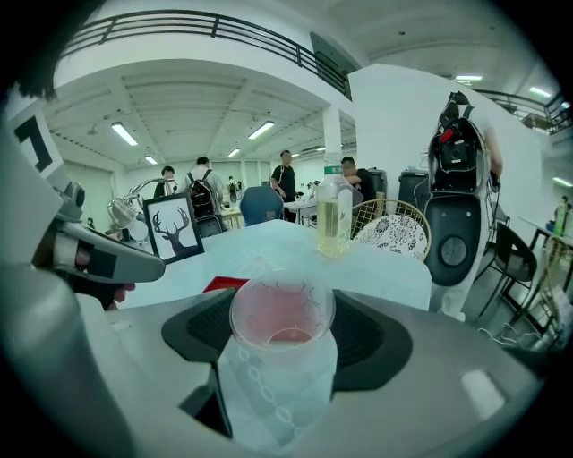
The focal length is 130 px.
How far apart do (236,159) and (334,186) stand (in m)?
5.393

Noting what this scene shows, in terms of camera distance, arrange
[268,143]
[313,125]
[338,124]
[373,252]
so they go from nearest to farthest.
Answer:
[373,252] → [338,124] → [313,125] → [268,143]

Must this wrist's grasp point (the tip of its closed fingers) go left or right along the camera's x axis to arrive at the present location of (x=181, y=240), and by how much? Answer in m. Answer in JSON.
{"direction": "left", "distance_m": 0.307}

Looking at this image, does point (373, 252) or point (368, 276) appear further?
point (373, 252)

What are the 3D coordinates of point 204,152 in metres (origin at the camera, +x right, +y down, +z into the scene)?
(-3.045, -2.769, 4.282)

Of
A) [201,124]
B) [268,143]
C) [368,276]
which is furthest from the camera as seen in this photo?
[268,143]

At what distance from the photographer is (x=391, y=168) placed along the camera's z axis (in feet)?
6.599

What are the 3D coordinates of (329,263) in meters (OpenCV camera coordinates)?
(0.097, 0.084, 0.288)

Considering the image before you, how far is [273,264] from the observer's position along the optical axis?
0.307 metres

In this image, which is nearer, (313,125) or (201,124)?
(201,124)

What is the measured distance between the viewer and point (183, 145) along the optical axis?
3.237 metres

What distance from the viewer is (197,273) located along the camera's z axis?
0.927 ft

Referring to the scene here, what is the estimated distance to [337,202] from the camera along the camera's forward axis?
0.894 ft

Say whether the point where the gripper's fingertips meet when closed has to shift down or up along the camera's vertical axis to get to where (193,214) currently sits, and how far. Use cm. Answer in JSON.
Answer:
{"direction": "up", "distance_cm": 9.0}

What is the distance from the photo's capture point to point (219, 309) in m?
0.067

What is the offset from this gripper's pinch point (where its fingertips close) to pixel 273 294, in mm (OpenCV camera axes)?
(-2, -2, -13)

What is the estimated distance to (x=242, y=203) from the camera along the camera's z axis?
1.248 meters

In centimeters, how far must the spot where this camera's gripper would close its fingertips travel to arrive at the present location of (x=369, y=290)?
18.5

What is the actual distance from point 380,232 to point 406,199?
1668mm

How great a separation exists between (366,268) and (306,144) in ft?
17.095

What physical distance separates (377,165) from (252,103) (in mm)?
2742

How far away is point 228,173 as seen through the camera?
4643 millimetres

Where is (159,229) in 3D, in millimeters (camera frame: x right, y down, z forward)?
(-367, 10, 311)

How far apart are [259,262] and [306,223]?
97.35 inches

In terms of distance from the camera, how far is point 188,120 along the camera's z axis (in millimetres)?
2121

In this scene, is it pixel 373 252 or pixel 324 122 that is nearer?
pixel 373 252

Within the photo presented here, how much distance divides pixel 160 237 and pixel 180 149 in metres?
5.168
